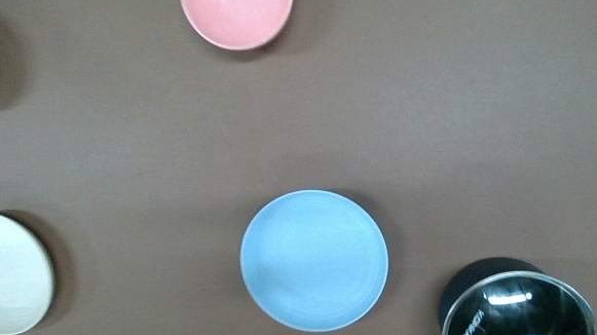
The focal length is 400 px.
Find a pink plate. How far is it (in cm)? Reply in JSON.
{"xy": [238, 14], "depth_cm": 49.0}
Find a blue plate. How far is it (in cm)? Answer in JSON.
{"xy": [313, 256], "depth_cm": 54.7}
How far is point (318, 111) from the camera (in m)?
0.515
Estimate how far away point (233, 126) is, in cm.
53.5
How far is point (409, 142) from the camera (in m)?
0.507
